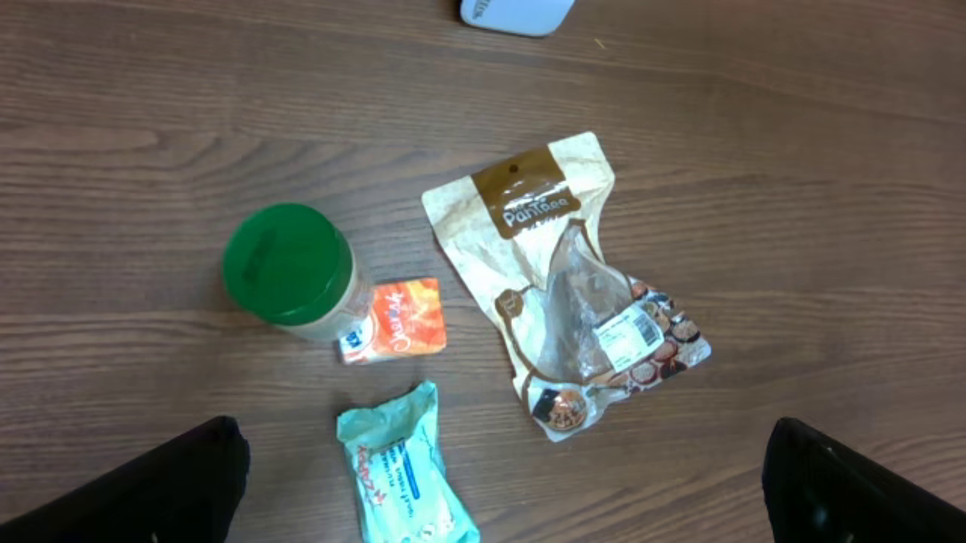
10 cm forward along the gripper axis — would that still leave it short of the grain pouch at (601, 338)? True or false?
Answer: true
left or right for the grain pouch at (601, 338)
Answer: right
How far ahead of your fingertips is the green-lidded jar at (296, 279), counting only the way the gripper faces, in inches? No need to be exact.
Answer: ~6 in
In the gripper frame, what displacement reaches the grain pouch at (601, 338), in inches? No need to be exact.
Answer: right by 4 in, down by 5 in, forward by 10 in
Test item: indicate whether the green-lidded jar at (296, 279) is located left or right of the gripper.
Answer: left
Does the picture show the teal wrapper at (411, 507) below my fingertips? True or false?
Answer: true
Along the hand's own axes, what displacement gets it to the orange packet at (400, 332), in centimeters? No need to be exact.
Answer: left by 6 cm, down by 12 cm, forward by 22 cm
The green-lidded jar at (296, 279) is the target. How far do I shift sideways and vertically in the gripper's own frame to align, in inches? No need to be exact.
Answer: left by 4 in, down by 2 in
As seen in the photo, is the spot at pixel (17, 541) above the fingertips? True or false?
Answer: false
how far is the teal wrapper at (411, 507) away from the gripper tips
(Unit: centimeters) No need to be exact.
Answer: ~27 cm
